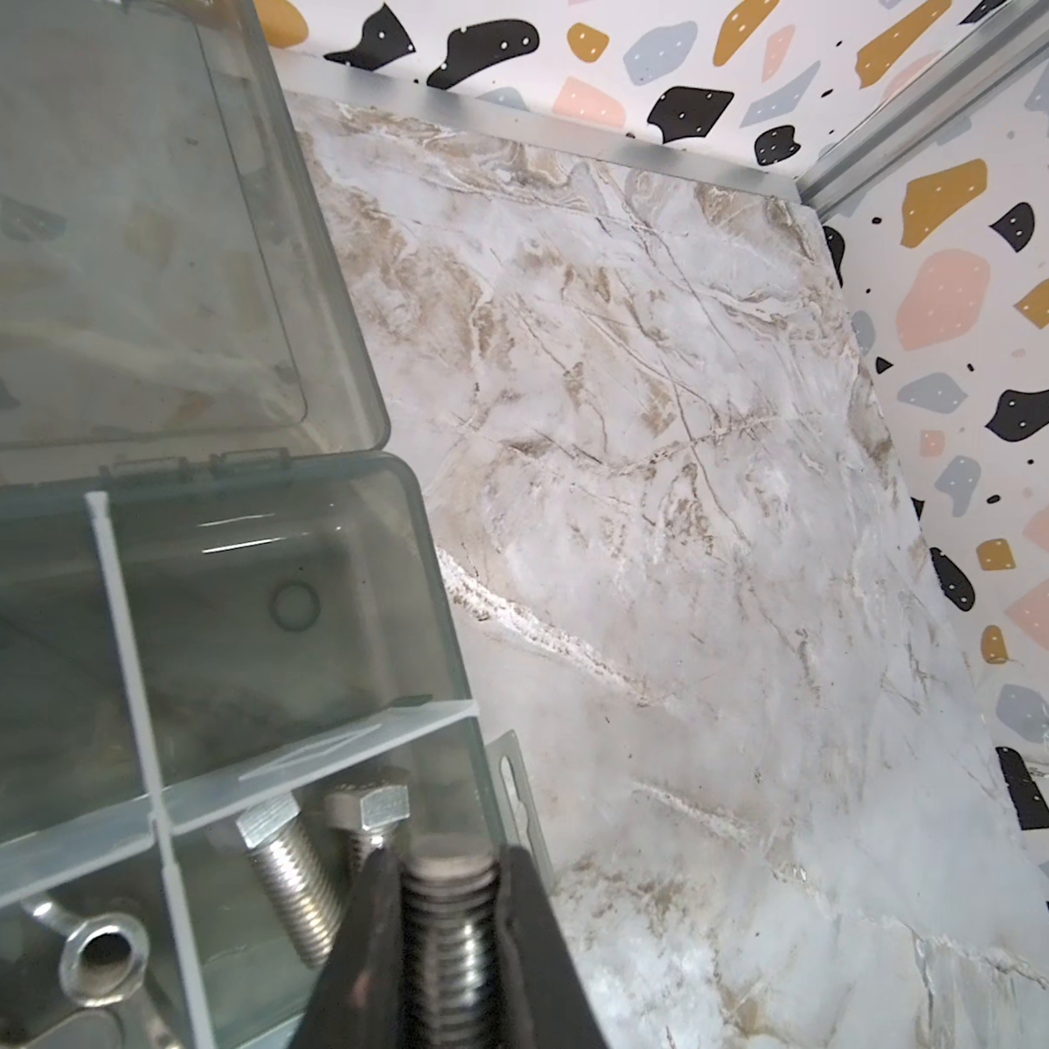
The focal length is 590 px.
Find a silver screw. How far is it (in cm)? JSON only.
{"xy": [450, 955], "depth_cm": 7.4}
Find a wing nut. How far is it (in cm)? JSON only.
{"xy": [96, 955], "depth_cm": 13.3}
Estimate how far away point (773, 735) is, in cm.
27.7
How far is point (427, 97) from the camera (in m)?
0.272
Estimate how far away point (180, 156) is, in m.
0.198
